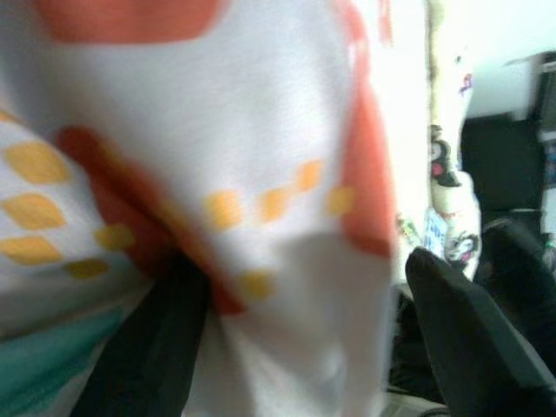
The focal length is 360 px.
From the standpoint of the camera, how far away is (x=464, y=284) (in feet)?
0.291

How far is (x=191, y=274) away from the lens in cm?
8.0

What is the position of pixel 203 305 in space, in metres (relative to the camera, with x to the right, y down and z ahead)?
(-0.017, 0.022, 0.078)

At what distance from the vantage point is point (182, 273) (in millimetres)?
84

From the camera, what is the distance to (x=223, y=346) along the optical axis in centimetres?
9.3

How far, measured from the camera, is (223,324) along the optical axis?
8.5 cm

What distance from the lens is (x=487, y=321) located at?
79mm

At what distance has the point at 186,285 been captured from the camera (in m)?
0.083

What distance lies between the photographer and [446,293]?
9.1 centimetres

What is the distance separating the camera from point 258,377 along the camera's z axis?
8.9cm
